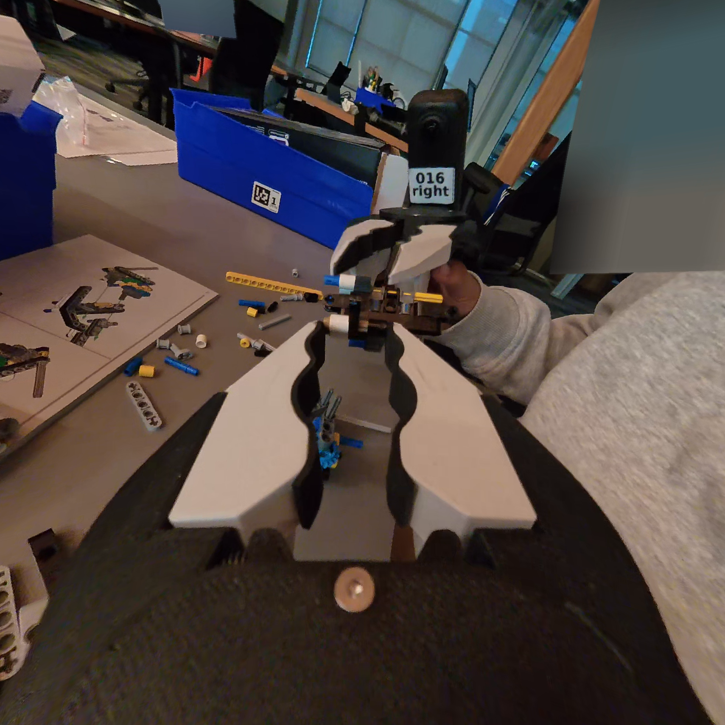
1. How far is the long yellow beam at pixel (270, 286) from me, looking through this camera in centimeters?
35.8
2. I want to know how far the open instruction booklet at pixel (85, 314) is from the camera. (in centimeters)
23.8
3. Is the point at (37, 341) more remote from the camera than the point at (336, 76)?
no
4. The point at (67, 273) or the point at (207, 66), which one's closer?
point at (67, 273)
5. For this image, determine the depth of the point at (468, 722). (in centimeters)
4.0
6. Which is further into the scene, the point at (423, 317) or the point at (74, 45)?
point at (74, 45)
